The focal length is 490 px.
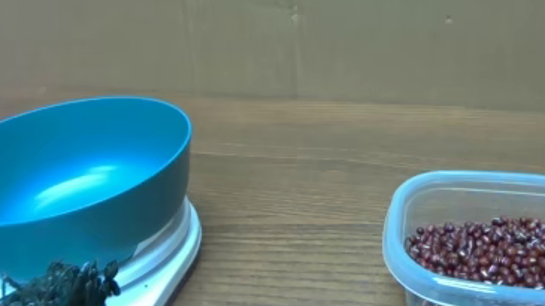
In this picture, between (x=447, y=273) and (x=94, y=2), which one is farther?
(x=94, y=2)

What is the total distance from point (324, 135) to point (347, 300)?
0.248 metres

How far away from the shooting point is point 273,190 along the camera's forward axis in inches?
18.28

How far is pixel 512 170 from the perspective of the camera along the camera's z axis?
45.4 centimetres

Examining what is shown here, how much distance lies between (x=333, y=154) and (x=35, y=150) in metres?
0.271

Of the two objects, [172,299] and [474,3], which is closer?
[172,299]

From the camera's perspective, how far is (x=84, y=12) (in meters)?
0.692

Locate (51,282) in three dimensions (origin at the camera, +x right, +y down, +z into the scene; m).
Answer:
(-0.036, 0.021, 0.087)

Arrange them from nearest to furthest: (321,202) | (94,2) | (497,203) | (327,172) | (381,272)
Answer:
(497,203) → (381,272) → (321,202) → (327,172) → (94,2)

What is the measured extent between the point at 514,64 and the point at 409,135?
0.524 feet

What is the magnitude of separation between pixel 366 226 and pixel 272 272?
90 millimetres

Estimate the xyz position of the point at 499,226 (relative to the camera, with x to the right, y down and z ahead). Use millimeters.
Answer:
(156, 51, 319)

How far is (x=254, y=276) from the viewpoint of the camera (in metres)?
0.368

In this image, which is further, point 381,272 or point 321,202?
point 321,202

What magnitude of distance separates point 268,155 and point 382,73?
0.634 ft

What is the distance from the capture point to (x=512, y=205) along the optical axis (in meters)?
0.320

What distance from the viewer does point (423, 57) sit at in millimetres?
574

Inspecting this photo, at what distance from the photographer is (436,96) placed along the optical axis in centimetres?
59.1

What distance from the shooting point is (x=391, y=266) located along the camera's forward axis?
26.8cm

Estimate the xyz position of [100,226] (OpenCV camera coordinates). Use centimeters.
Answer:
(-9.6, 4.1, 29.5)

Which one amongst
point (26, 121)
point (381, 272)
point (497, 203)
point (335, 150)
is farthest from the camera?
point (335, 150)

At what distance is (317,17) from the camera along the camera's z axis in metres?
0.593

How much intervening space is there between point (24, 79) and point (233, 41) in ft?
1.145
